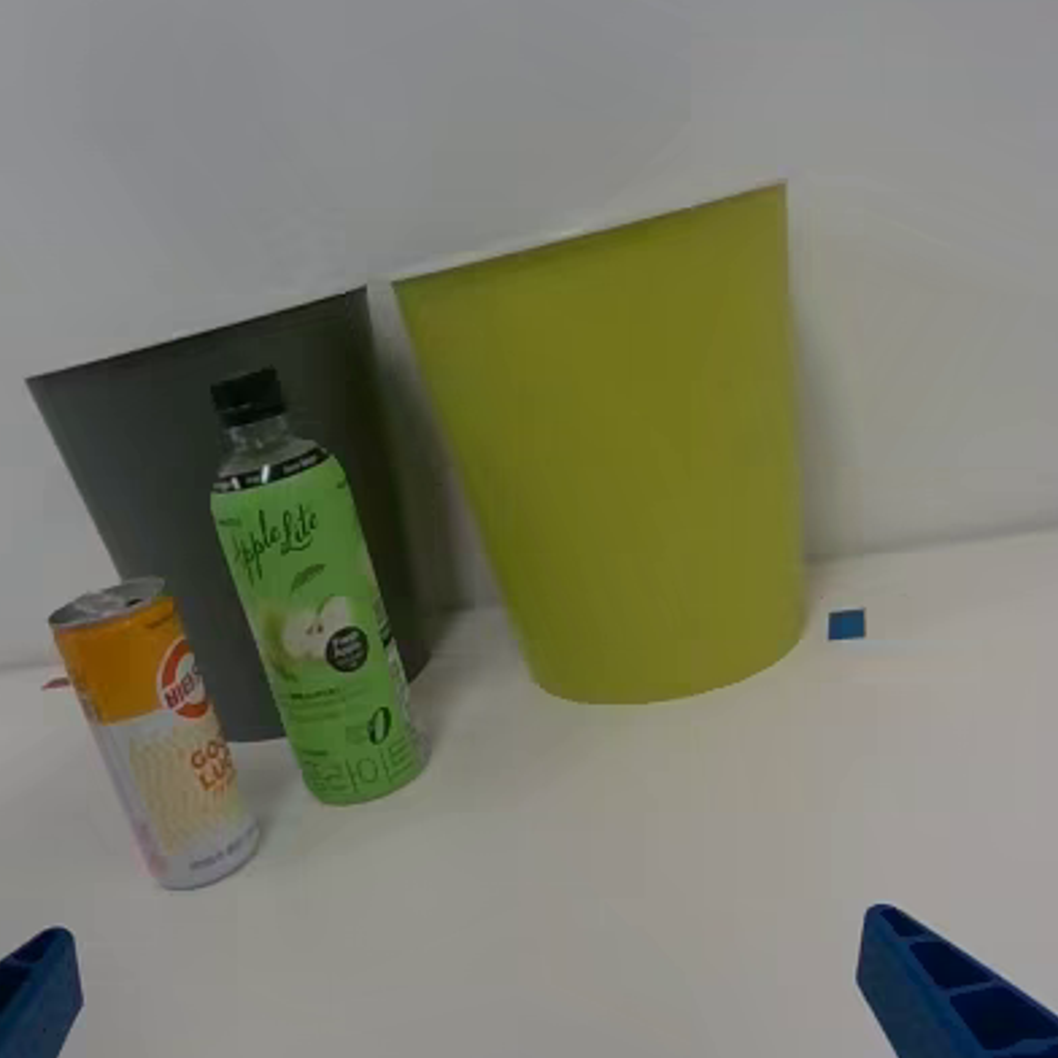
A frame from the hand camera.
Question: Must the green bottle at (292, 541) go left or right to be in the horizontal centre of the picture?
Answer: Right.

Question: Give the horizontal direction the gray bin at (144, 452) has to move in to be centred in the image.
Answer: Right.

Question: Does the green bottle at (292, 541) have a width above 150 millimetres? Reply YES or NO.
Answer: NO.

